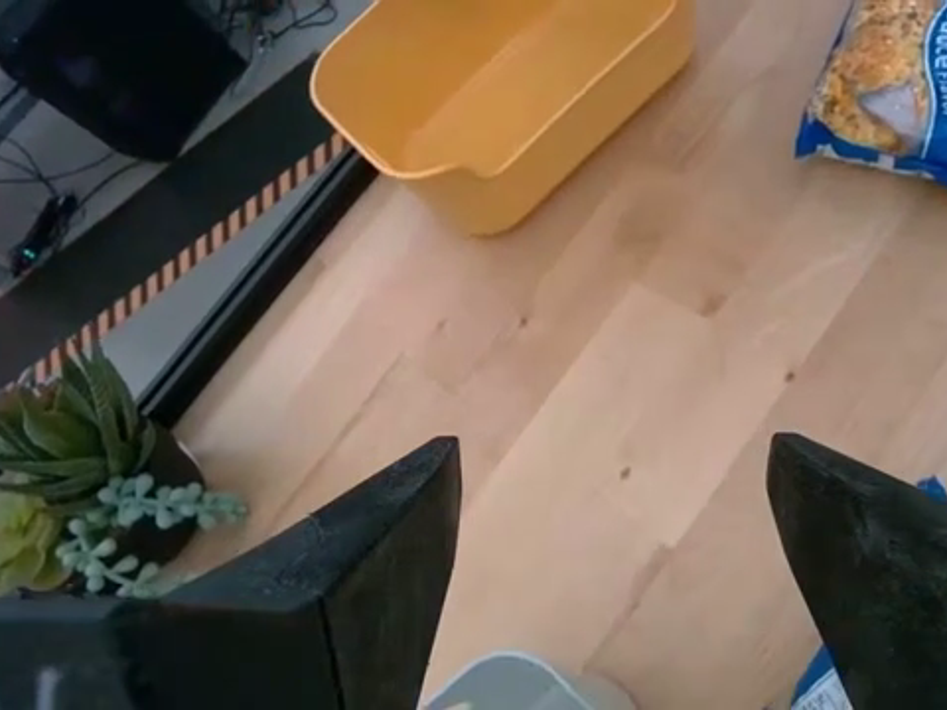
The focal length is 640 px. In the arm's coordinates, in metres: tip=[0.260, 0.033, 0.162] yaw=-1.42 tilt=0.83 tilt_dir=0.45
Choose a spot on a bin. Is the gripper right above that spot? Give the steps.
Bin: at (478, 89)
Spot straight below the gripper: (716, 578)
Gap right in the image ~ -0.120 m
Gap up in the image ~ 0.306 m
Image right, in the arm's axes = (cos(yaw), sin(yaw)) = (cos(-1.42), sin(-1.42)) = (0.150, -0.989)
Image up, in the arm's axes = (-sin(yaw), cos(yaw)) = (0.989, 0.150)
Move = gap right * image right + gap up * image up = -0.120 * (0.150, -0.989) + 0.306 * (0.989, 0.150) = (0.285, 0.165) m
New position = tip + move = (0.260, 0.033) + (0.285, 0.165) = (0.545, 0.198) m
Distance to move = sqrt(0.285**2 + 0.165**2) = 0.329 m
Lined up (within 0.02 m)? 0.329 >= 0.02, so no
